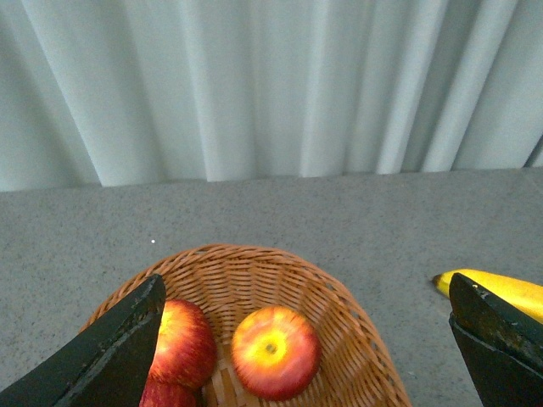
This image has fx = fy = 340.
To point the jaws dead-on at the apple near (276, 351), how much should they move horizontally and vertically in the tool frame? Give it in mm. Answer in a sentence.
Answer: Correction is 5 mm to the left and 140 mm down.
How far does the hand have to reach forward to get level with the apple near (276, 351)? Give it in mm. Tell me briefly.
Answer: Looks like 81 mm.
